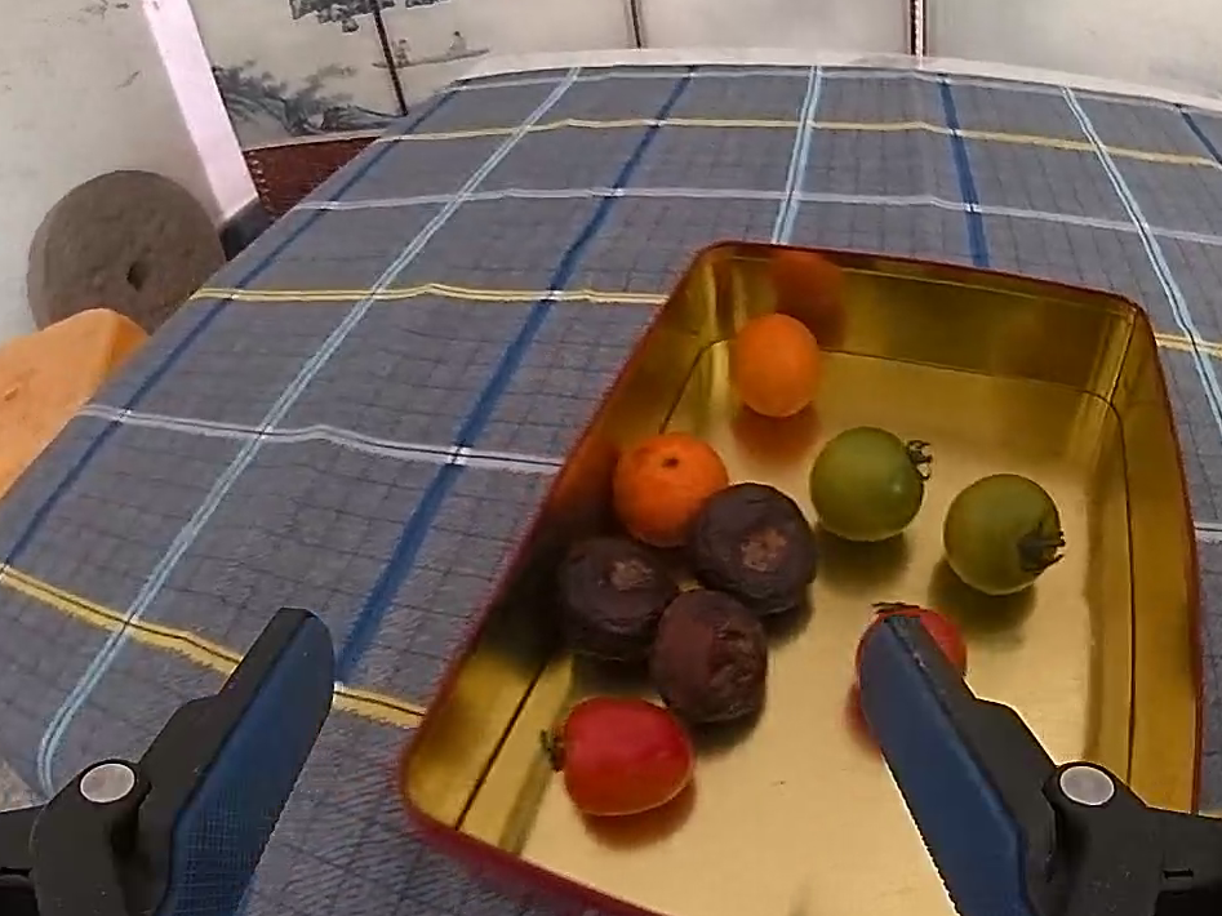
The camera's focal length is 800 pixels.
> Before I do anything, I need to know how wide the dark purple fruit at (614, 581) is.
0.030 m
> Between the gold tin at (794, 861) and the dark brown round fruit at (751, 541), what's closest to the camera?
The gold tin
